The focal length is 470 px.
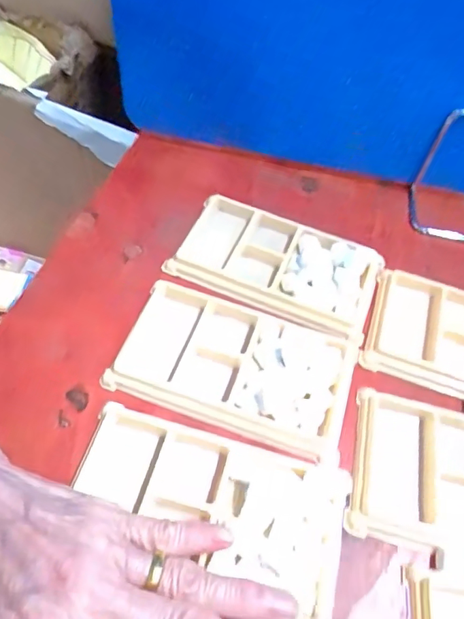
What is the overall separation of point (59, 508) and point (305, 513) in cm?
11.4

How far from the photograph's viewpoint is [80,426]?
0.844 ft

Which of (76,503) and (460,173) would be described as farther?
(460,173)

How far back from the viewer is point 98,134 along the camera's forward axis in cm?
51.2

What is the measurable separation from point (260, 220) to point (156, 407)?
0.531ft

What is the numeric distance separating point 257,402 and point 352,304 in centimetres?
10.0

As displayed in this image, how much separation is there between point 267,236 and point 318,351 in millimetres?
108

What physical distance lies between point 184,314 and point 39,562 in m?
0.17

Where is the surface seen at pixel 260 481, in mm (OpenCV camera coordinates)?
(14, 86, 237)

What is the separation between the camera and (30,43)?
128.6 centimetres

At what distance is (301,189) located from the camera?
15.75 inches

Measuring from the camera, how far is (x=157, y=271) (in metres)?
0.32

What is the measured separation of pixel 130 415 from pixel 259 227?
173 millimetres

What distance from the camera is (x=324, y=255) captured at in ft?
1.07

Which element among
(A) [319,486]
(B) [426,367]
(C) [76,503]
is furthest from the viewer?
(B) [426,367]

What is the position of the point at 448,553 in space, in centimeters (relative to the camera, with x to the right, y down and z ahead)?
(10.6, 12.0, 23.3)

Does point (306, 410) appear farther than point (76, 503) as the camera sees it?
Yes

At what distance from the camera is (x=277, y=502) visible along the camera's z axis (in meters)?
0.23

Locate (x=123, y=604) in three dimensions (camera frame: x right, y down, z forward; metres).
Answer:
(-0.038, 0.104, 0.167)

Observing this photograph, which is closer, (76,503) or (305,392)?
(76,503)

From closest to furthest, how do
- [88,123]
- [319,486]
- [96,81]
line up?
1. [319,486]
2. [88,123]
3. [96,81]

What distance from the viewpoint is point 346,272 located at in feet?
1.06

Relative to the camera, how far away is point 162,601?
17.2cm
